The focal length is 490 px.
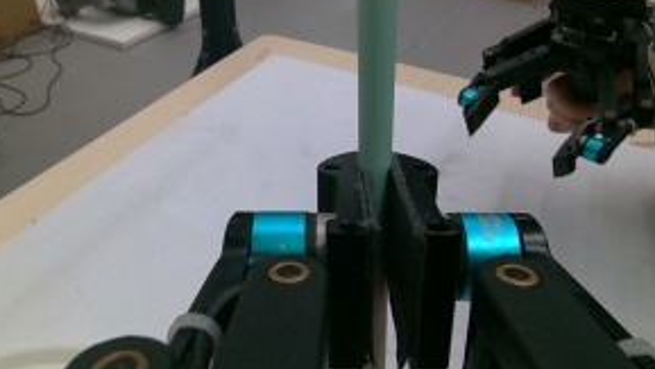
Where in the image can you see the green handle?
[377, 37]

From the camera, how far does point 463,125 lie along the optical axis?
56.4 centimetres

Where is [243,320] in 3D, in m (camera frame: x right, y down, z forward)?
(-0.011, 0.017, 0.063)

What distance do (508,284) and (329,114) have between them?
0.507m

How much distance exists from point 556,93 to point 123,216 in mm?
376

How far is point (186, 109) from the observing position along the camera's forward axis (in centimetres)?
57.8

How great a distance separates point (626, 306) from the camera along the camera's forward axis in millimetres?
369

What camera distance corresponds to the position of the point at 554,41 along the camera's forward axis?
1.178 feet

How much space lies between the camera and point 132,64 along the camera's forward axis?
2.003 m

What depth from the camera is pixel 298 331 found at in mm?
61

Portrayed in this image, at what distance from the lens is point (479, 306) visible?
0.240 feet

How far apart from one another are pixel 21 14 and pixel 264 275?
254.5cm

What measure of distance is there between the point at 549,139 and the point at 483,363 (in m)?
0.532

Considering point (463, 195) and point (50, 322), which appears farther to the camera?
point (463, 195)

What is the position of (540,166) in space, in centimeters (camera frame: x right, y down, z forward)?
(22.0, -1.9, 50.7)

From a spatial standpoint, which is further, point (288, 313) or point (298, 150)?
point (298, 150)

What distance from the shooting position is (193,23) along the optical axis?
7.768ft

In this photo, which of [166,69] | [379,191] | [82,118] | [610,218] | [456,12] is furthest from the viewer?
[456,12]
